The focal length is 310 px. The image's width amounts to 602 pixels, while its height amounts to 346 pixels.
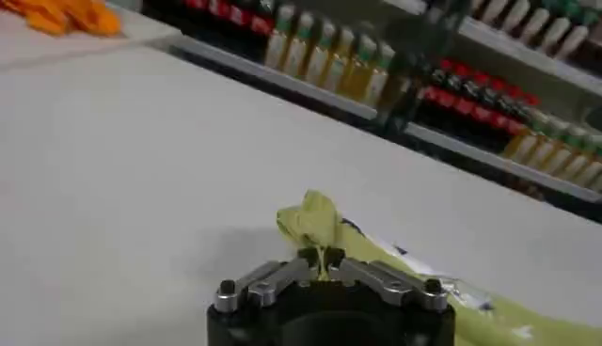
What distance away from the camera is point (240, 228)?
26.8 centimetres

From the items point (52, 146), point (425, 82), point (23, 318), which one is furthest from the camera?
point (425, 82)

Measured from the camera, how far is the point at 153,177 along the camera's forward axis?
28.1 centimetres

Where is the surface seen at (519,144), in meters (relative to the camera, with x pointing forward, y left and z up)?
(1.162, -0.822, 0.123)

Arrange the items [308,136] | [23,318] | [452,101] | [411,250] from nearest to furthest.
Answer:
[23,318], [411,250], [308,136], [452,101]

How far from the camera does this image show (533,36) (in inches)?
40.54

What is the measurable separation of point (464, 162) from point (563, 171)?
35.5 cm

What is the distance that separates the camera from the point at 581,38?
40.02 inches

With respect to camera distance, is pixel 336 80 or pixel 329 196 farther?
pixel 336 80

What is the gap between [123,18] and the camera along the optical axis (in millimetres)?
703

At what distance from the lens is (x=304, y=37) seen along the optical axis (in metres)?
1.029

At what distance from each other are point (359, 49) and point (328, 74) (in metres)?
0.134

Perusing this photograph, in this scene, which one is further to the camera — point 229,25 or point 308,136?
point 229,25

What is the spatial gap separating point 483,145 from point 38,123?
4.252ft

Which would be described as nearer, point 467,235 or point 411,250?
point 411,250

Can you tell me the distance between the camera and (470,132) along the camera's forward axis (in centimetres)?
116.4

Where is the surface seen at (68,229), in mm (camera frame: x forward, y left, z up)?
(206, 157, -35)

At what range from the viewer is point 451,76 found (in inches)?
42.47

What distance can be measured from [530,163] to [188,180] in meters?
1.342

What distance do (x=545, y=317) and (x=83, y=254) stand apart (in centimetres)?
40.8

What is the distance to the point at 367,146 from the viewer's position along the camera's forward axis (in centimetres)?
56.4

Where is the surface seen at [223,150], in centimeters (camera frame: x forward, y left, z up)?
(36.7, 9.3, 3.1)

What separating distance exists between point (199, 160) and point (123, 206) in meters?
0.104
